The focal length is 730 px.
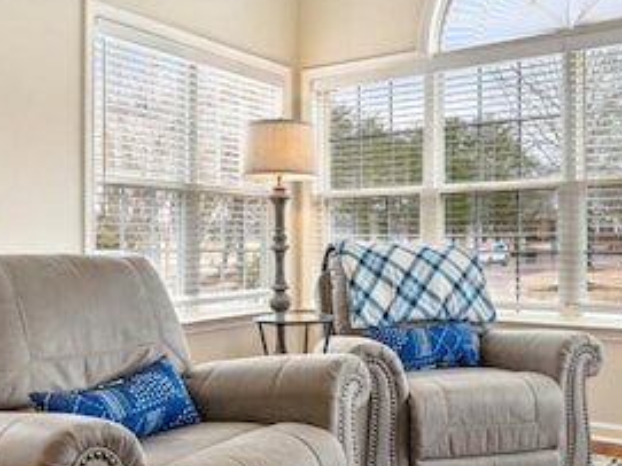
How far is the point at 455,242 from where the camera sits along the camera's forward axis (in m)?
4.04

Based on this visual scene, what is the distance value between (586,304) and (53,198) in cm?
257

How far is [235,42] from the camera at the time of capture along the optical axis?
4.16 metres

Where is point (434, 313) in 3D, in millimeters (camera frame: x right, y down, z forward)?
(528, 342, 3041)

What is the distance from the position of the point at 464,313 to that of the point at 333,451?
1.33m

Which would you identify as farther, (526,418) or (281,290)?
(281,290)

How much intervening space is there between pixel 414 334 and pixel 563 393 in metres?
0.62

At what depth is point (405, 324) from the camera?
3025 millimetres

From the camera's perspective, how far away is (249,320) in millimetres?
4188

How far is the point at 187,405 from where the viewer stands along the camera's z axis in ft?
7.03

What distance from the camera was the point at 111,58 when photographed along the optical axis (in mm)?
3493

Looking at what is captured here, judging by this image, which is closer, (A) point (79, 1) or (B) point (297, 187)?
(A) point (79, 1)

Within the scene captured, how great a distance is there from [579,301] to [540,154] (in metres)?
0.78

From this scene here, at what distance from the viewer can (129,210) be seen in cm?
359

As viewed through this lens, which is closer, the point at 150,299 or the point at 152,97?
the point at 150,299

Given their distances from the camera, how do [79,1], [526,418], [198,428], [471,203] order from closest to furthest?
[198,428] < [526,418] < [79,1] < [471,203]

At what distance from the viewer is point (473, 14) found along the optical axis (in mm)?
3997

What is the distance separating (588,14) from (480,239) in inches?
49.9

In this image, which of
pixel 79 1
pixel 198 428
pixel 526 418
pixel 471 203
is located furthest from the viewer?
pixel 471 203

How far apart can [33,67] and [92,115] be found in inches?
13.3

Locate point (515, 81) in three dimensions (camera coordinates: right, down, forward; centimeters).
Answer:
(109, -80, 383)

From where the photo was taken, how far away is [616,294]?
3.50m

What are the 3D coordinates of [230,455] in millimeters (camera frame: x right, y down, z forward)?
(-188, 529, 1716)
